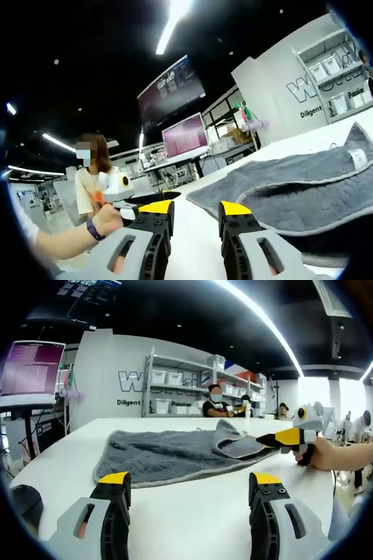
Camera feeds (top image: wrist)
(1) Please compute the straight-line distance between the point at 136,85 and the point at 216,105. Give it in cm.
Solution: 296.5 centimetres
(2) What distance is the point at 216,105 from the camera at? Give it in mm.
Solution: 4410 millimetres
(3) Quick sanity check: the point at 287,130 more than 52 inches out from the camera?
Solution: Yes
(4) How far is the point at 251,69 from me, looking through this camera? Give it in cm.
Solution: 225.4 centimetres
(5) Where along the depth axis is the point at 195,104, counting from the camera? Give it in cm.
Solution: 74.3 centimetres
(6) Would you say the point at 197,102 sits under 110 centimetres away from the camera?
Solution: Yes
